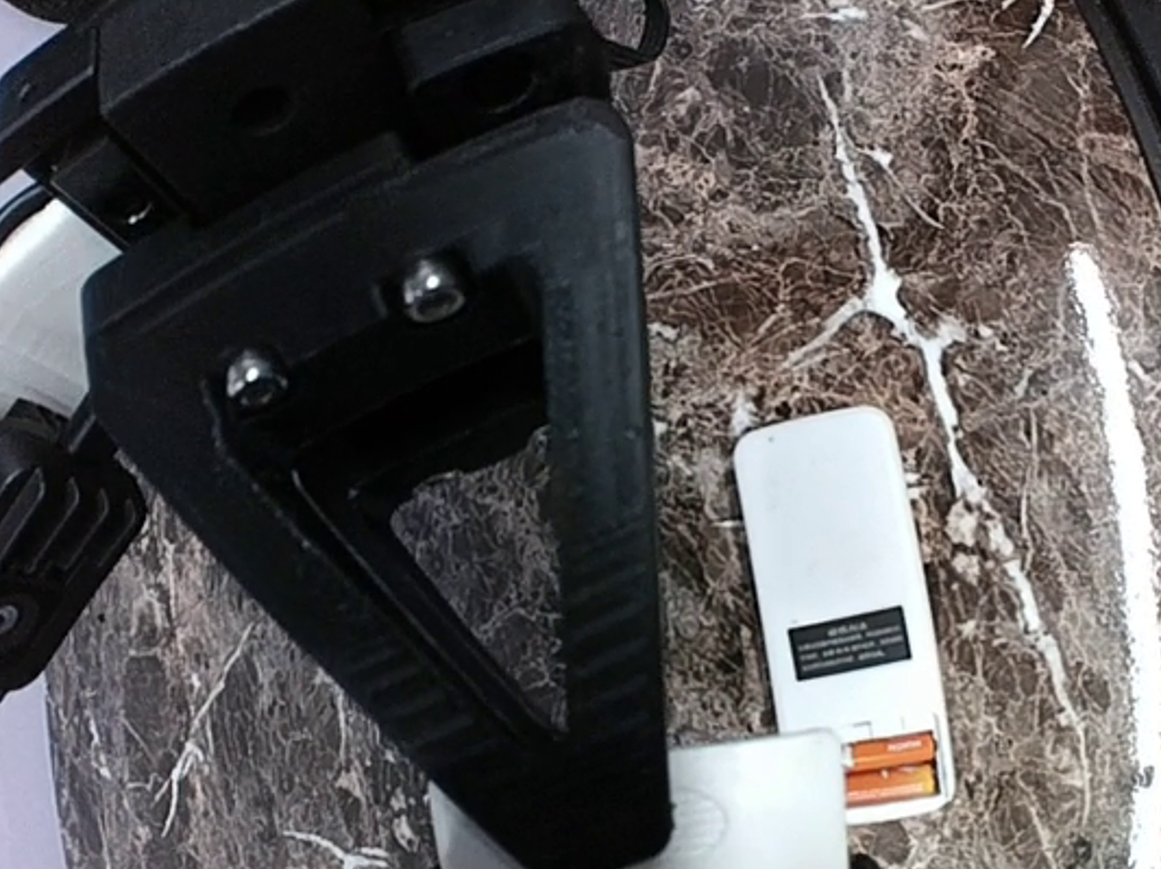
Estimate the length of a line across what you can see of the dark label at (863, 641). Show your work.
Physical size ≈ 3.5 cm
Opposite edges: (794, 655), (905, 633)
Size in pixels = √((905 - 794)² + (655 - 633)²) = 113 px
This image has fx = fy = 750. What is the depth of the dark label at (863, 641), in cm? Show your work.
Distance = focal length × physical size / size in pixels = 750 × 3.5 / 113 = 23.2 cm
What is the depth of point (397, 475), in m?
0.104
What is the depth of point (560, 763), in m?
0.077
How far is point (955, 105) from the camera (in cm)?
24.3
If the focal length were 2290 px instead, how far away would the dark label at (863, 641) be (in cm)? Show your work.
Distance = focal length × physical size / size in pixels = 2290 × 3.5 / 113 = 70.9 cm
